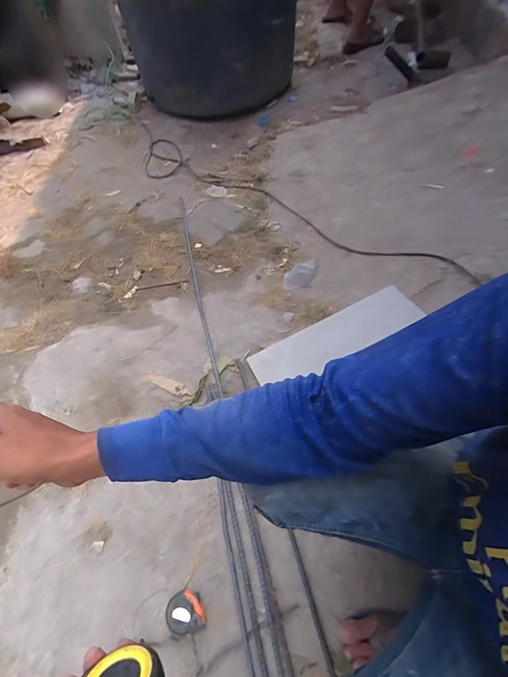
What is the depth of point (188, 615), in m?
0.637
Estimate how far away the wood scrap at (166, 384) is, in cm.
91.2
